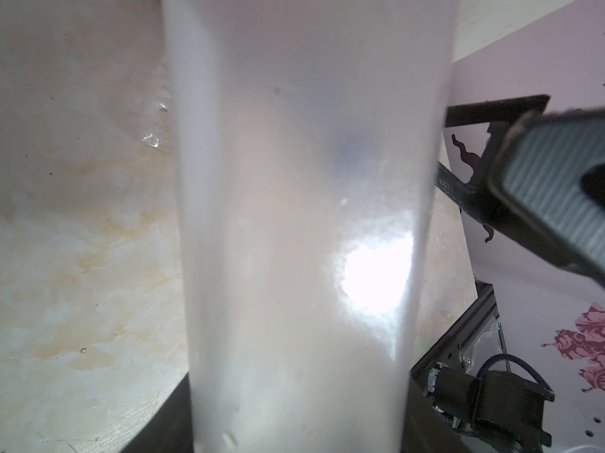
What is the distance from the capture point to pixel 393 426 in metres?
0.067

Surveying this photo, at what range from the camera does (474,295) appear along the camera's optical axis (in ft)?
1.952

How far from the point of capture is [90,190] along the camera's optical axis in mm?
204

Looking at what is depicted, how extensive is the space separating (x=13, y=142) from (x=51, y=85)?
53mm

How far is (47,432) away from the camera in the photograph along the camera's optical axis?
0.182 m

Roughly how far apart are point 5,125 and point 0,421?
195 mm

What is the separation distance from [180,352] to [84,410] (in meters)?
0.073

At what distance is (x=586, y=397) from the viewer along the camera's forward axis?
0.565 meters

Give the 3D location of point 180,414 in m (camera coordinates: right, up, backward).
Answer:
(-0.030, -0.043, -0.062)

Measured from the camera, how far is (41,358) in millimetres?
182

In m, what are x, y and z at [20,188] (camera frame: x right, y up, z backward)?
(-0.211, 0.026, -0.180)

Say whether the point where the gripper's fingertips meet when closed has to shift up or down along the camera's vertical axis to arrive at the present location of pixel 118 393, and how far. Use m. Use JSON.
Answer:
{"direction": "down", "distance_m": 0.081}

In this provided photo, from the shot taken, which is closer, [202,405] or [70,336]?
[202,405]

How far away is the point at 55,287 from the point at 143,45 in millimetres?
216

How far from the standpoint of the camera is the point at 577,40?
44.4 centimetres

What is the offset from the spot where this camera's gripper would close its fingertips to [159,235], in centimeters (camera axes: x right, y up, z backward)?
(-12.9, 4.0, -13.6)

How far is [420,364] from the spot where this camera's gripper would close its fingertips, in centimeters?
44.2

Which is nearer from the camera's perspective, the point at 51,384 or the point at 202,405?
the point at 202,405

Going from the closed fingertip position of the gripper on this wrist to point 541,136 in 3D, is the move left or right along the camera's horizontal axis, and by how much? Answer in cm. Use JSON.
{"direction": "right", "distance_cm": 5.4}

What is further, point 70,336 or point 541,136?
point 70,336

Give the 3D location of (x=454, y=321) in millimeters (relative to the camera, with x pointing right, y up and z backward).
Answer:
(305, -177, -532)

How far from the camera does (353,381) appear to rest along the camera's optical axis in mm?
66

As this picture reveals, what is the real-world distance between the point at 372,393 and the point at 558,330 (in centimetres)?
74.5

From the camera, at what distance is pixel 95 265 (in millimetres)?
203

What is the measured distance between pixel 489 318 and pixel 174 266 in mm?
692

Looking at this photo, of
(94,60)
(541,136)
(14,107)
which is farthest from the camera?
(94,60)

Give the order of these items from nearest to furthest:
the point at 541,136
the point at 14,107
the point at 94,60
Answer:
1. the point at 541,136
2. the point at 14,107
3. the point at 94,60
